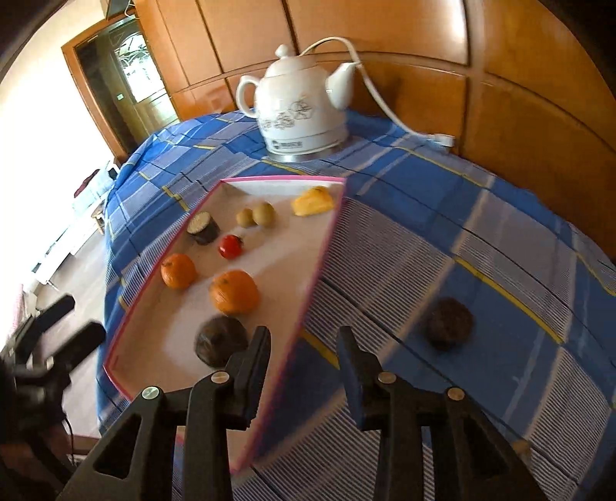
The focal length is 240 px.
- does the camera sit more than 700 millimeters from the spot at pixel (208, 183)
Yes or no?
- No.
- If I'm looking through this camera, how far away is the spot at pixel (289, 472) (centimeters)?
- 12.9 centimeters.
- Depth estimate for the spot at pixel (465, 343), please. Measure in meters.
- 0.162 meters.
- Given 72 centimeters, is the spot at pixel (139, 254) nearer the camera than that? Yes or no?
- Yes.
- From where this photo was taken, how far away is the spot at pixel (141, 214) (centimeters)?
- 37.8 centimeters.
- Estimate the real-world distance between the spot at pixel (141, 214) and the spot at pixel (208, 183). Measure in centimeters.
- 15.7 centimeters.
